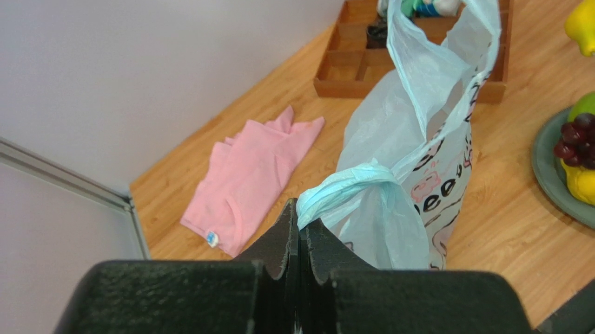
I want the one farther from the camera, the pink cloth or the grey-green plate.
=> The farther one is the pink cloth.
